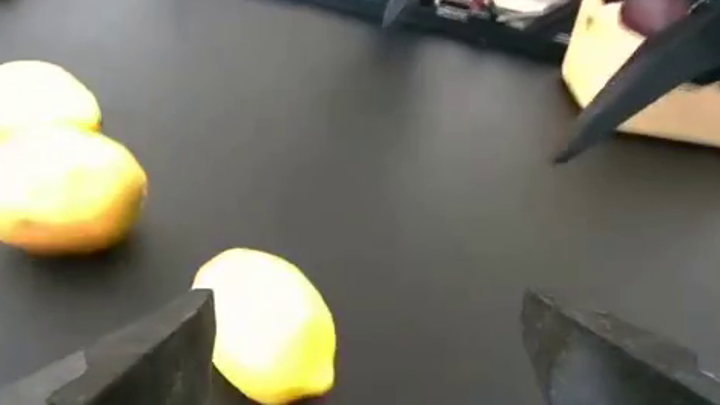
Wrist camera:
distance camera to the lone lemon @ 270,325 (cm) ... 18.4
the spot at 369,22 z distance from camera (cm) ... 54.4
depth reading for the spot at 691,375 (cm) ... 6.8
nearer of the spot at 565,82 and the spot at 430,141 ... spot at 430,141
Euclidean the spot at 691,375–the lone lemon @ 270,325 (cm) ... 14.2
the spot at 174,105 observed depth (cm) ... 35.9
measured depth of the spot at 370,255 (cm) ... 28.3
the spot at 298,263 range from camera (cm) ... 26.8
